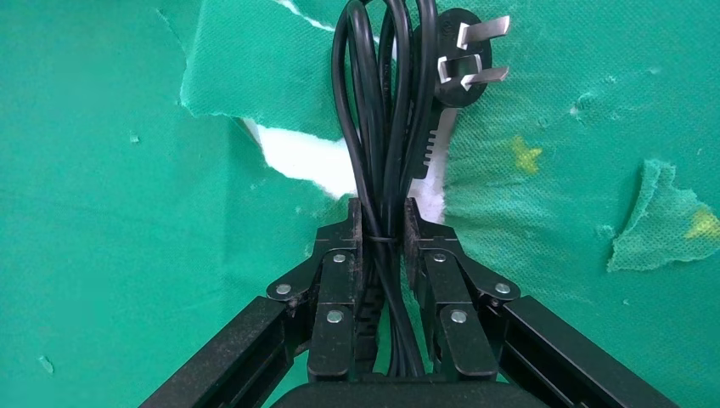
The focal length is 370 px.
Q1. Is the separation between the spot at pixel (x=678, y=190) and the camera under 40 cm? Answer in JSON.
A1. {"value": true}

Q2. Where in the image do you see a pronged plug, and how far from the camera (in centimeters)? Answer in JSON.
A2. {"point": [462, 59], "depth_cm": 14.6}

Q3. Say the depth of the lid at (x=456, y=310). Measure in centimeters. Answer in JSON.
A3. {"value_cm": null}

